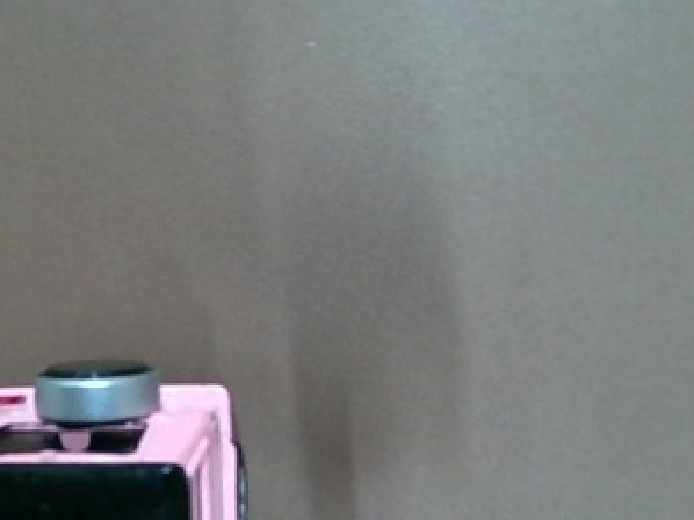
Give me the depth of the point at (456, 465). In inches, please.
7.3 in
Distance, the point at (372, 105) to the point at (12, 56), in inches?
2.9 in
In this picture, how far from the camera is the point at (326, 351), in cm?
18.5 cm
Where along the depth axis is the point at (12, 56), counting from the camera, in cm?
18.0 cm
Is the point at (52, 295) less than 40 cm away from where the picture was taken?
yes
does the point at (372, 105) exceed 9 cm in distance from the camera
yes
